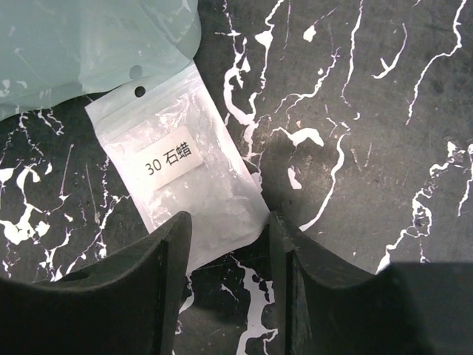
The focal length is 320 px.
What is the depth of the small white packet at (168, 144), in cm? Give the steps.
Real size ≈ 9.2 cm
Opposite edges: (136, 81), (223, 253)
Size in pixels = √((223 - 136)² + (253 - 81)²) = 193 px
Distance = focal length × real size / size in pixels = 320 × 9.2 / 193 = 15.3 cm
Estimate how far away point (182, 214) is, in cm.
13.4
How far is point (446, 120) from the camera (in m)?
0.146
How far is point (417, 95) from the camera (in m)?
0.147
